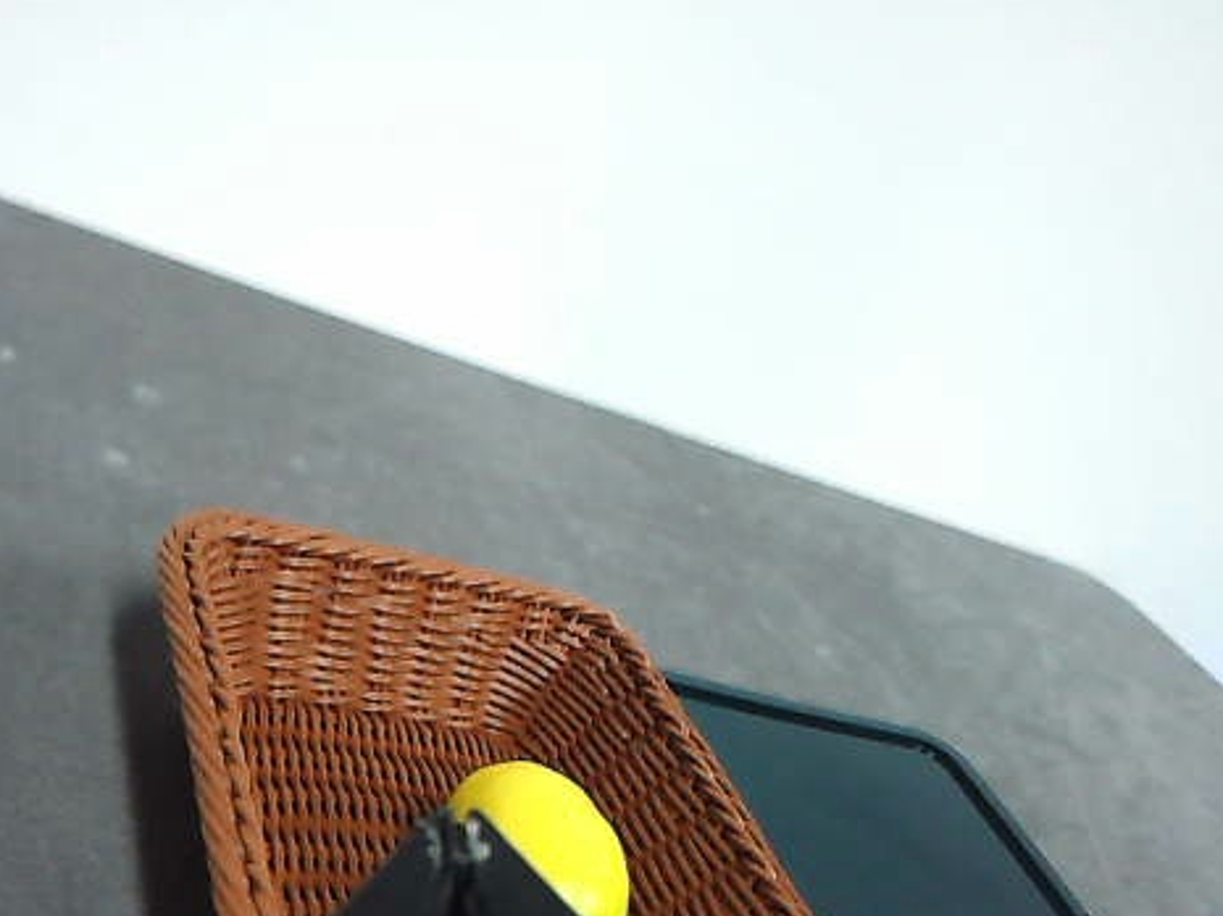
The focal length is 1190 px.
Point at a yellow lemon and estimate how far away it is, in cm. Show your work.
Location: (551, 819)
Opposite edges: (483, 770), (627, 893)
Size in pixels = sqrt((627 - 483)^2 + (893 - 770)^2) = 189 px
Physical size: about 5.6 cm
Depth = focal length * physical size / size in pixels = 1190 * 5.6 / 189 = 35.3 cm
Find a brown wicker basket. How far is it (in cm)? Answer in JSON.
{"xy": [359, 672], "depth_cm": 43.9}
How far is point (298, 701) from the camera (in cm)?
43.0
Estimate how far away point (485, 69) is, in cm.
71.3
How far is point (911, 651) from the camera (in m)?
0.779
